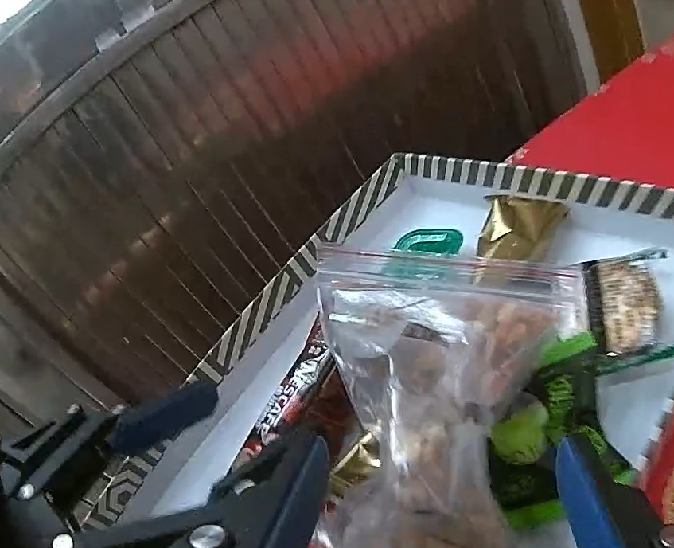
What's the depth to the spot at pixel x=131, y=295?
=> 18.1 inches.
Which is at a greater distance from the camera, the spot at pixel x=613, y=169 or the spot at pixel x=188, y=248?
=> The spot at pixel x=188, y=248.
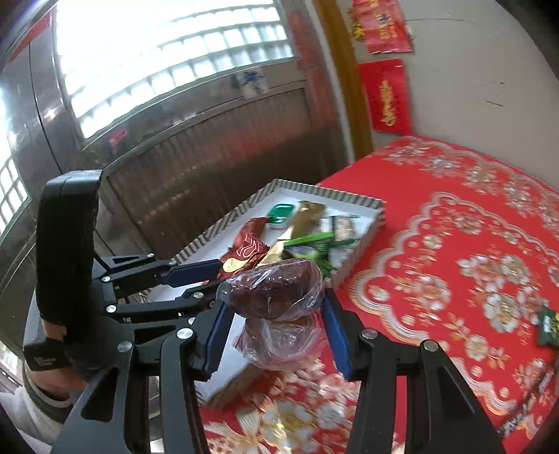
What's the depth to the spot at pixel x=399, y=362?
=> 2.4 inches.
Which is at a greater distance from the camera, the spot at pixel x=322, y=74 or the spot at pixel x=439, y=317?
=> The spot at pixel x=322, y=74.
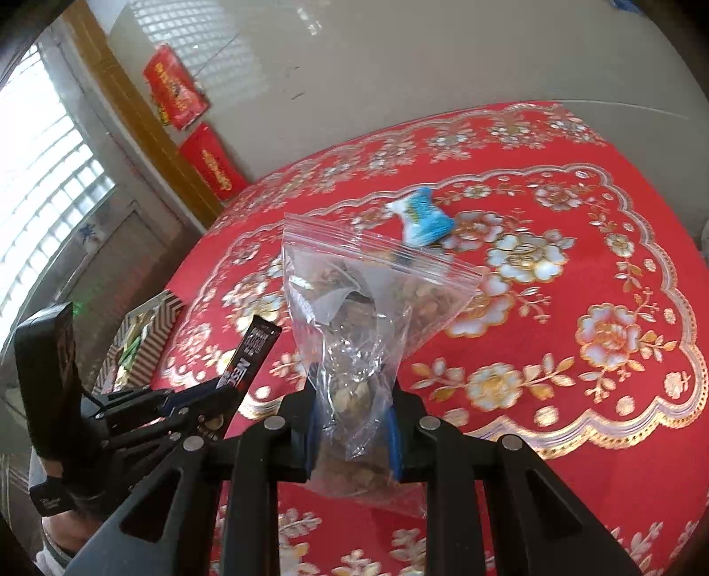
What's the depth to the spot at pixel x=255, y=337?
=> 6.9 inches.
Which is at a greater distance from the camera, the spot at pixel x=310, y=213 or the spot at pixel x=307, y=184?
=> The spot at pixel x=307, y=184.
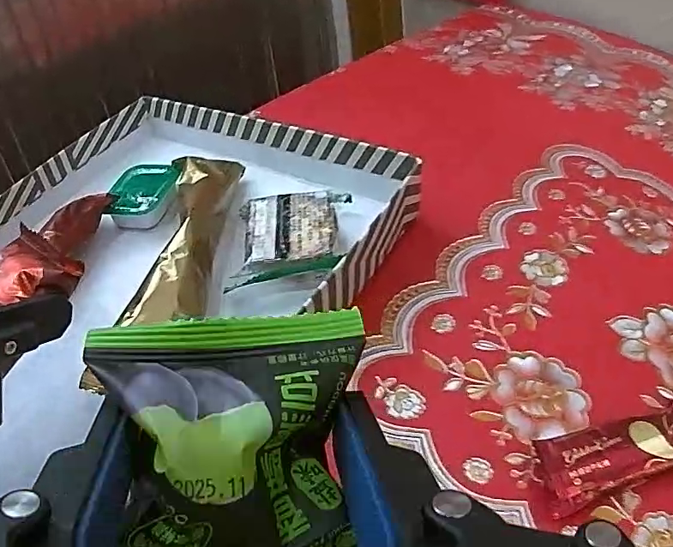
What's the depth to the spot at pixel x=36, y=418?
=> 8.4 inches.
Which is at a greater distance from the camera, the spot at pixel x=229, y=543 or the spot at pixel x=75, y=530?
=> The spot at pixel x=229, y=543.
